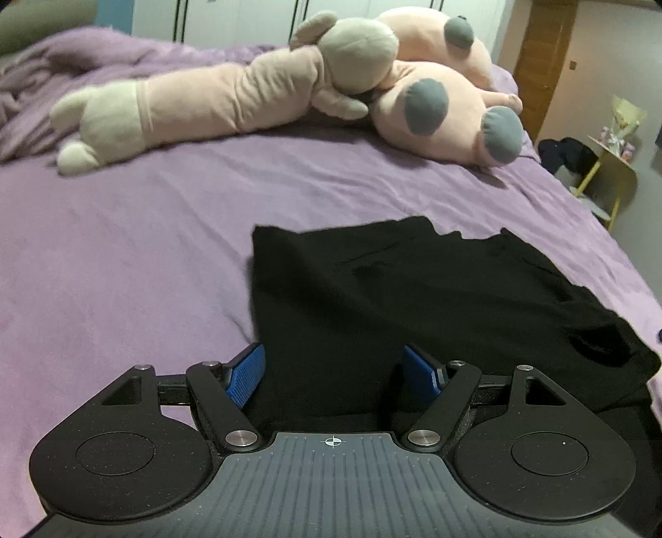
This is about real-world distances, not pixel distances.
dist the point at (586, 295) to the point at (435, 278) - 0.221 m.
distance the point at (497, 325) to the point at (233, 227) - 0.260 m.
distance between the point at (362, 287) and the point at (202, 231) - 0.163 m.
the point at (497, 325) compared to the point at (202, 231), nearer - The point at (497, 325).
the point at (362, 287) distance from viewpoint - 0.243 m.
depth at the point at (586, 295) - 0.283 m.
